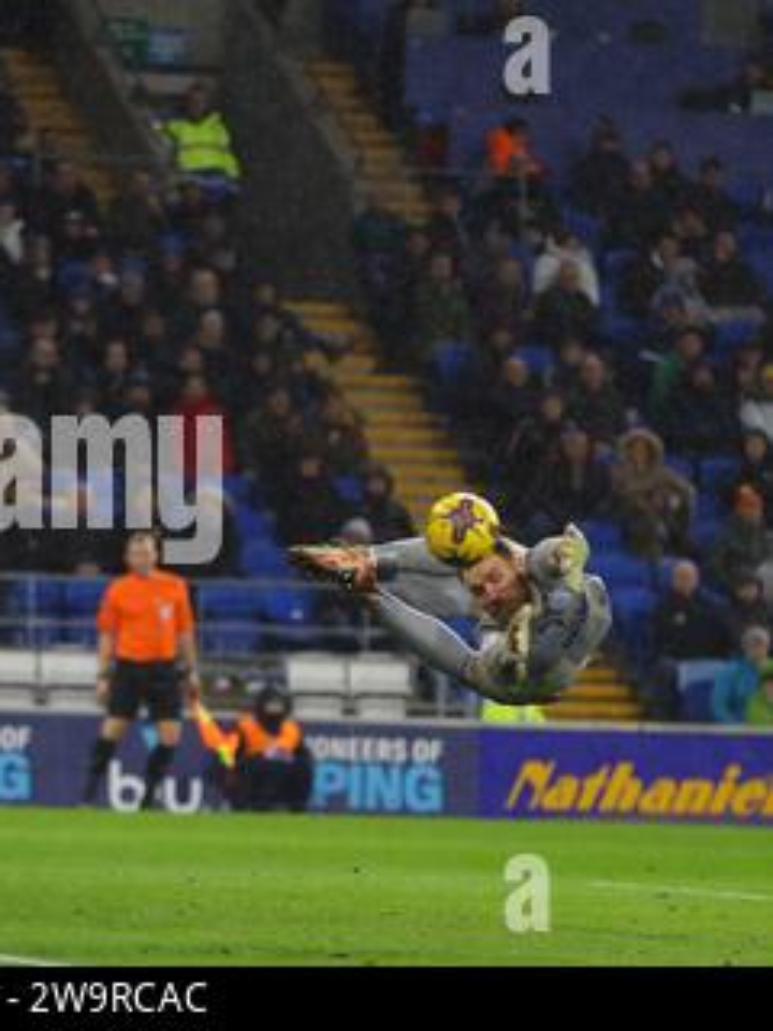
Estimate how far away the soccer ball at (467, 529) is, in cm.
1300.8
